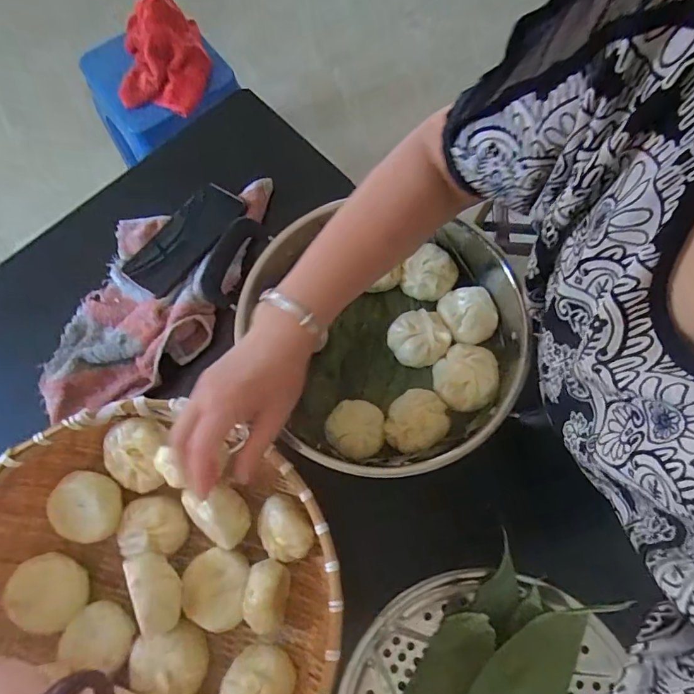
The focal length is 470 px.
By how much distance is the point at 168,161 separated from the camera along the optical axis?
0.694m

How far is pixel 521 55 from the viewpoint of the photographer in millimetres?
294

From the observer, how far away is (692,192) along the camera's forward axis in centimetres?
21.2

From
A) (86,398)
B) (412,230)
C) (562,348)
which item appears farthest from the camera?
(86,398)

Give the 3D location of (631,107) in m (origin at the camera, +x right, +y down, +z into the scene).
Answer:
(0.144, -0.121, 0.236)

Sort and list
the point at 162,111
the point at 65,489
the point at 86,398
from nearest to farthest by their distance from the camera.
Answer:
the point at 65,489, the point at 86,398, the point at 162,111

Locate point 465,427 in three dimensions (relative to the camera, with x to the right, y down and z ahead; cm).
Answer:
(13.2, 8.9, 51.3)

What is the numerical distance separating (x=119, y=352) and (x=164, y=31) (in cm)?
87.1

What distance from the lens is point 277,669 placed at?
0.429 m

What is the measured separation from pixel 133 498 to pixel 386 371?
308 mm

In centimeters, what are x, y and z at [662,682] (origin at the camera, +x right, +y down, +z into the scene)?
(13.2, 14.0, 18.8)

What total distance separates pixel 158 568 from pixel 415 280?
403 mm

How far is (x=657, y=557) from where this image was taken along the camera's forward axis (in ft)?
0.802

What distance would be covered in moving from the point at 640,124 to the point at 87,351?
1.837ft

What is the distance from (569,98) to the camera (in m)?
0.261

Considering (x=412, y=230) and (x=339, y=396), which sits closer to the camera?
(x=412, y=230)

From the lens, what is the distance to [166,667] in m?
0.428

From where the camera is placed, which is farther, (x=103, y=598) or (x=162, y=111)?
(x=162, y=111)

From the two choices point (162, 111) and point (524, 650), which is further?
point (162, 111)

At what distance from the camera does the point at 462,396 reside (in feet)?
1.667

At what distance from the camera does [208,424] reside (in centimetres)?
35.1

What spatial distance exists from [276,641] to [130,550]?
173 millimetres

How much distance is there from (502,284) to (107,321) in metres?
0.485
